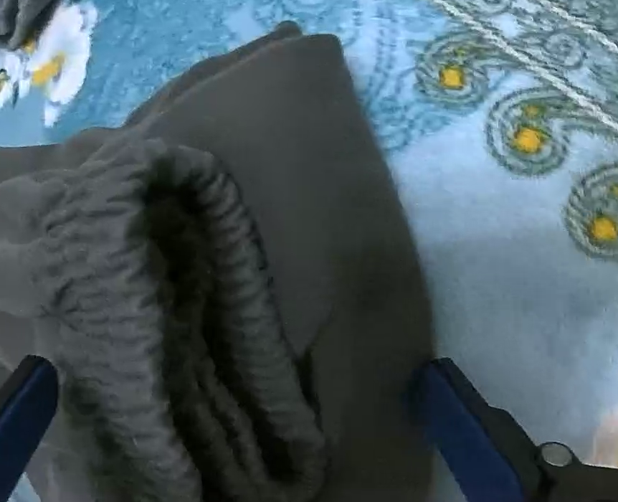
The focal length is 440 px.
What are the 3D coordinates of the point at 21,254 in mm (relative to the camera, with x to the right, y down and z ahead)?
(-81, 2, 107)

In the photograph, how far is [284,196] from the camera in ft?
0.370

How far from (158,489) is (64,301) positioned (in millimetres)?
55

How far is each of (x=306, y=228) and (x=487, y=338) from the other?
2.30 inches

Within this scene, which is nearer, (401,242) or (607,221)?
(607,221)

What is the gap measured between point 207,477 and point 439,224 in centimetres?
9.2

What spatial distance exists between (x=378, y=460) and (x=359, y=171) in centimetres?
8.4

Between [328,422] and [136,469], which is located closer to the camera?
[136,469]

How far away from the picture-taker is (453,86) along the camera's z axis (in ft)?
0.355

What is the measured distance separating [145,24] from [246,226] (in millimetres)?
115

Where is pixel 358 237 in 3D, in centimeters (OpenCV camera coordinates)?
(1.3, -0.4, 11.6)

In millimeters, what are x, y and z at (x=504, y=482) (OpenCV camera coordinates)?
(40, 45, 73)

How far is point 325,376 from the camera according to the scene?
0.120 m

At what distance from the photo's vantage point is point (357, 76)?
0.121 metres

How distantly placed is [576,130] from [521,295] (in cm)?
4.4

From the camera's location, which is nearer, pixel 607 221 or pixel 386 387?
pixel 607 221

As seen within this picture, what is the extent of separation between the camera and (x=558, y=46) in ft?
0.300

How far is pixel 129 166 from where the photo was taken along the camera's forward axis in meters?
0.096

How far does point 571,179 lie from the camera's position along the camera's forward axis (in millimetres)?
96

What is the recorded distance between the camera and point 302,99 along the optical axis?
0.110m

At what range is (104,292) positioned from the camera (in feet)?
0.318
